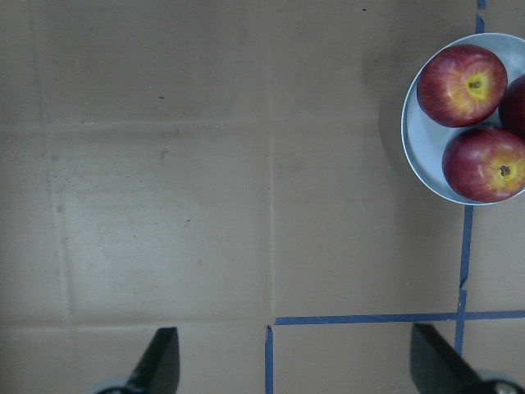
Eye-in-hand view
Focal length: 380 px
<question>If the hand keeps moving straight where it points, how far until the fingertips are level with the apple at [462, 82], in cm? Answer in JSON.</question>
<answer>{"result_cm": 21.0}</answer>
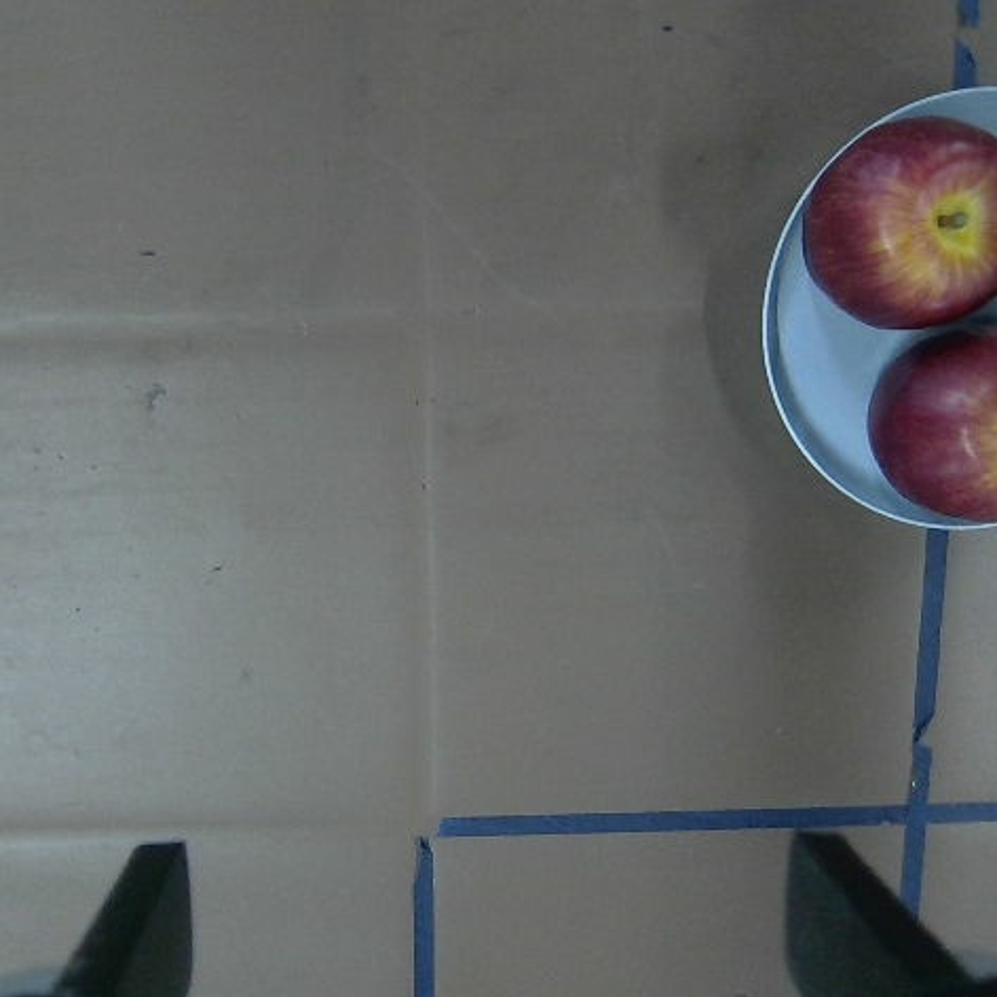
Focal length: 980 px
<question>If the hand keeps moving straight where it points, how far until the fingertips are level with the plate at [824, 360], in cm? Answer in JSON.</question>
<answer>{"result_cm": 27.6}</answer>
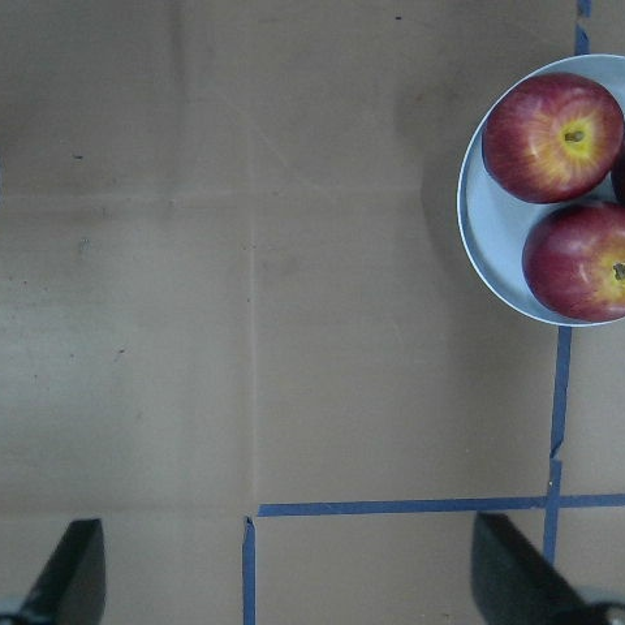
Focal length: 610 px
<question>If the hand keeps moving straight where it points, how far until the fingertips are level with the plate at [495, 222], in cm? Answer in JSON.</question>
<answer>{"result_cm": 27.7}</answer>
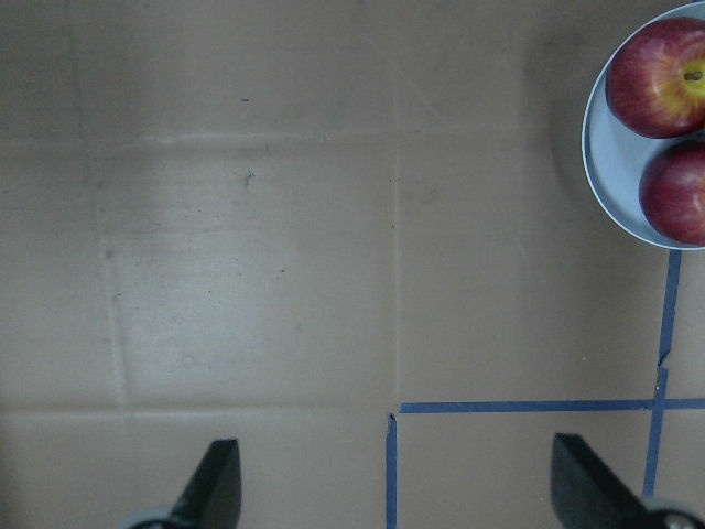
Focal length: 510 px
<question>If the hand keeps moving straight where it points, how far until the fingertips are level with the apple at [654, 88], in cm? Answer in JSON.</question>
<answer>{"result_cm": 19.1}</answer>
